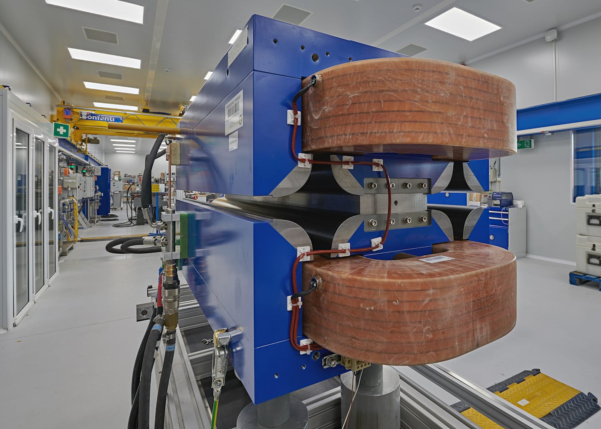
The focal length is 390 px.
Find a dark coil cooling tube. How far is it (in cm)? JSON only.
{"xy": [147, 180], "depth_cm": 148.8}
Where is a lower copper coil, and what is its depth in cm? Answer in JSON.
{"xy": [412, 304], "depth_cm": 76.7}
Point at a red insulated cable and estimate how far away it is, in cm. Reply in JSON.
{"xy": [329, 251], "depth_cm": 90.6}
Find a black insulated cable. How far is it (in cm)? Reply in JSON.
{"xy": [148, 375], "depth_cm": 119.6}
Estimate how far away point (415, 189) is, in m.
1.05
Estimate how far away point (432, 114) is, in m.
0.77
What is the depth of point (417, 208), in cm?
106.0
